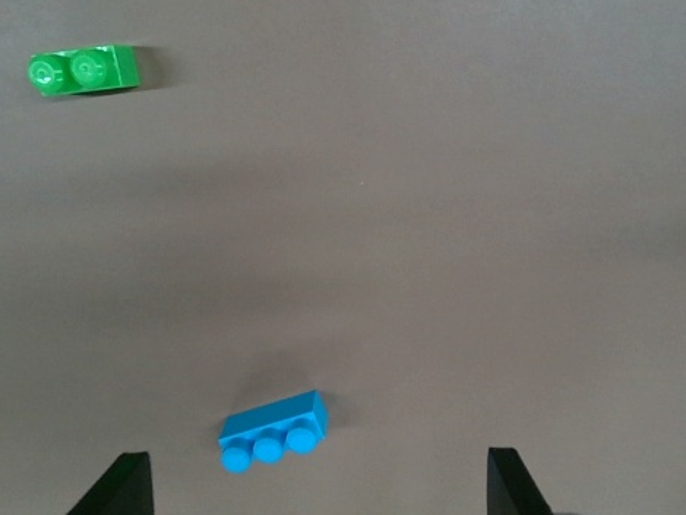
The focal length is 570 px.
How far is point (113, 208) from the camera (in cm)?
48.7
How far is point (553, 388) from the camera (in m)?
0.544
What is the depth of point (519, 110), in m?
0.464
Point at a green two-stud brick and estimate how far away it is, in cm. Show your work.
Pixel: (101, 68)
Edge pixels: (28, 76), (135, 64)
Span in the image = √((135 − 28)² + (76 − 64)²) = 108 px
Real span ≈ 7.6 cm
Depth = focal length × real span ÷ span in the image = 570 × 7.6 ÷ 108 = 40.1 cm
